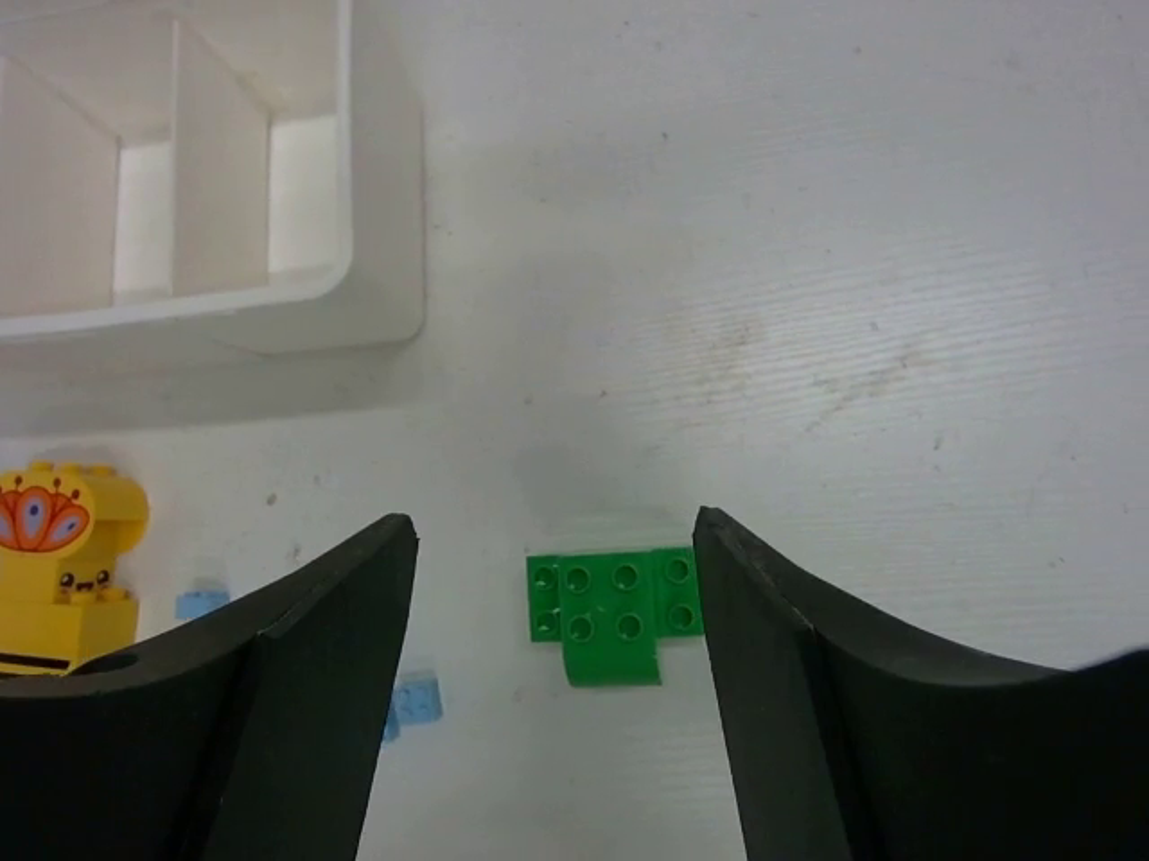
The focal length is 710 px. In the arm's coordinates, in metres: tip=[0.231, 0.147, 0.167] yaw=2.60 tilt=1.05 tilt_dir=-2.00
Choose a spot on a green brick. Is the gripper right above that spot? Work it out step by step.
Green brick: at (611, 612)
Where the gripper would land: (640, 540)
Error right in the image ~ -0.003 m
Error up in the image ~ -0.025 m
Image right, in the arm's axes = (cos(yaw), sin(yaw)) = (cos(2.60), sin(2.60)) = (-0.857, 0.516)
Image up, in the arm's axes = (-sin(yaw), cos(yaw)) = (-0.516, -0.857)
Move = error right * image right + error up * image up = -0.003 * (-0.857, 0.516) + (-0.025) * (-0.516, -0.857) = (0.015, 0.020) m
Goal = tip + move = (0.231, 0.147) + (0.015, 0.020) = (0.246, 0.167) m
Length of the move = sqrt(0.015**2 + 0.020**2) = 0.025 m
Lined up (within 0.02 m)? 0.025 >= 0.02, so no
